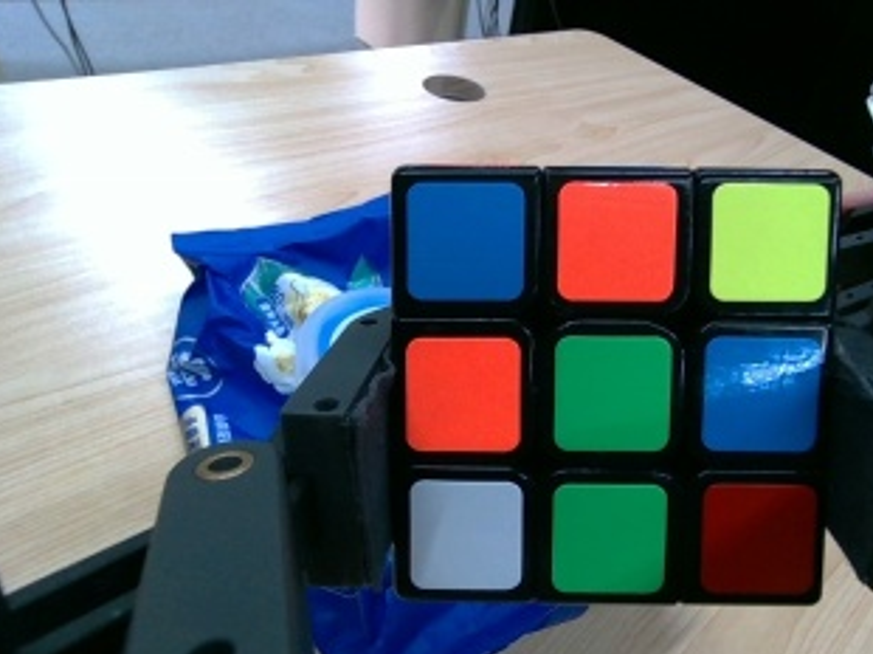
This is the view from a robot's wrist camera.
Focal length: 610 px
Q: Would a hand coming straight in from the right edge of the frame pass the cube @ [612, 381]'s horizontal position before reaching the pack's?
A) yes B) no
A: A) yes
Q: If the arm was aimed at the cube @ [612, 381] but stopped at the pack, on which side of its target did it miss, left or right?
A) right B) left
A: B) left
